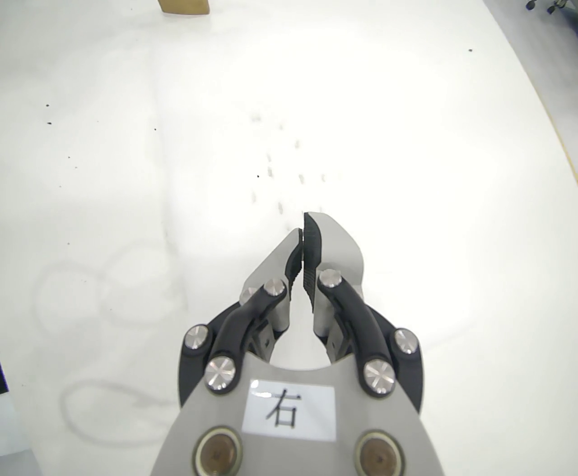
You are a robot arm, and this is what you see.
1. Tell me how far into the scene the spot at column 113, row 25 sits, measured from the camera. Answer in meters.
0.183 meters
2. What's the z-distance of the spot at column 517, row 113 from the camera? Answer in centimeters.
20.9 centimeters
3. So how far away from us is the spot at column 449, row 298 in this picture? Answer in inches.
6.7 inches
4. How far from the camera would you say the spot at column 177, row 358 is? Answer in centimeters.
14.8 centimeters
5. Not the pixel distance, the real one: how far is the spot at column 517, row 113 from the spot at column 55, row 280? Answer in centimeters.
45.5 centimeters
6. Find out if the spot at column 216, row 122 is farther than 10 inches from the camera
No
